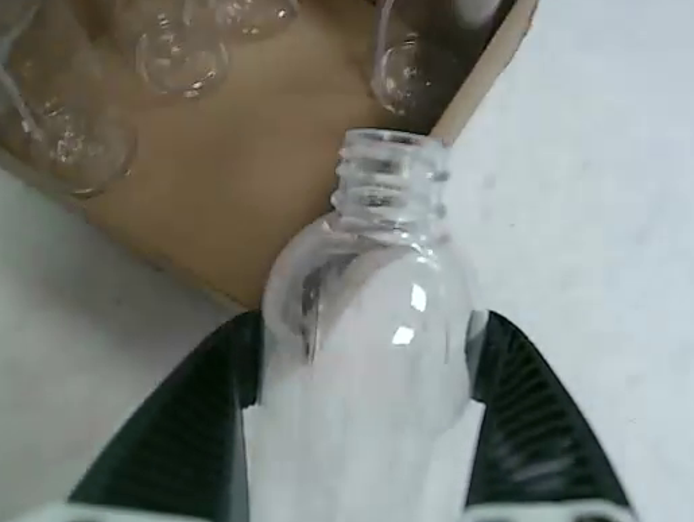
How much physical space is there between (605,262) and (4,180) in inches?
9.90

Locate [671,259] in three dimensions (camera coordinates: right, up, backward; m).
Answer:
(0.142, 0.001, -0.260)

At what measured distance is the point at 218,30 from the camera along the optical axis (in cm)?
27.8

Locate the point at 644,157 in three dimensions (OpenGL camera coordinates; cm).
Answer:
(14.0, 4.9, -28.0)

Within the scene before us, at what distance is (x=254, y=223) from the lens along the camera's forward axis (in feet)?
0.83

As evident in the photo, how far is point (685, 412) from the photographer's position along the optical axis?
0.770ft

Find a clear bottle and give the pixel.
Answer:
[369,294]

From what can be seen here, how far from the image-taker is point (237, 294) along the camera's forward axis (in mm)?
238

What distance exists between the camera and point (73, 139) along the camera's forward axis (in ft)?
0.83

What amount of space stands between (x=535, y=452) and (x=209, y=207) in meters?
0.19

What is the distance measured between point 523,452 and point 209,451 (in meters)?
0.05

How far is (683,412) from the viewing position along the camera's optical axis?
235mm

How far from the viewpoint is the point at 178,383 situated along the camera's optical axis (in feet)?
0.36

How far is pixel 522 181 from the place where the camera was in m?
0.27

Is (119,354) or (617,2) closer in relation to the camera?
(119,354)

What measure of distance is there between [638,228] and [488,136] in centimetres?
7.8

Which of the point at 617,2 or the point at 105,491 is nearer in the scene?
the point at 105,491
